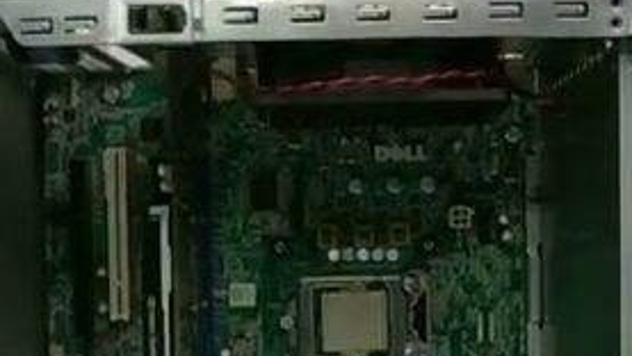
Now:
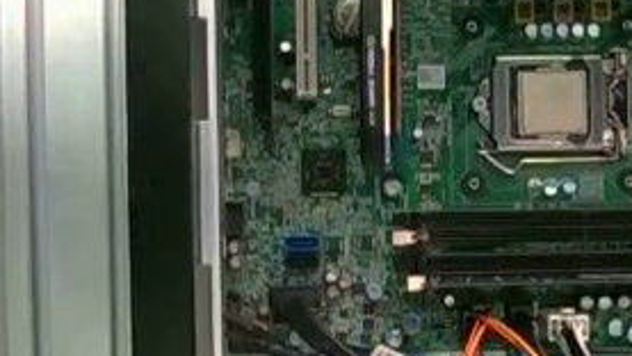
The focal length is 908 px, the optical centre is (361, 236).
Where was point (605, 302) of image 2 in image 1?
out of view
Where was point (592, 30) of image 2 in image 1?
[391, 254]
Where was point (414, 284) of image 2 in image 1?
out of view
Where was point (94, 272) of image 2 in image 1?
out of view
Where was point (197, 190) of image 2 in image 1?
out of view
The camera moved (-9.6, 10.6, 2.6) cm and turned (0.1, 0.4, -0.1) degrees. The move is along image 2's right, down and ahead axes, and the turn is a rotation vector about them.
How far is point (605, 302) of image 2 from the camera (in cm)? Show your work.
Same point in image 1: out of view, so can't triangulate
Depth by eye ≈ 42.2 cm
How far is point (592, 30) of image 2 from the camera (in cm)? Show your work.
Same point in image 1: (391, 254)
Lens distortion: small
With the camera's turn undone = (391, 254) rotated by (-0.1, -0.4, 0.1) degrees = (385, 256)
Shift in y = 256 - 30 = 226 px
Pixels from centre = 256 - 236 = 20 px
Depth = (focal length * move down - pixels from centre * move ahead) / shift = (908 * 10.6 - 20 * 2.6) / 226 = (9624.8 - 52) / 226 = 9572.8 / 226 = 42.4 cm
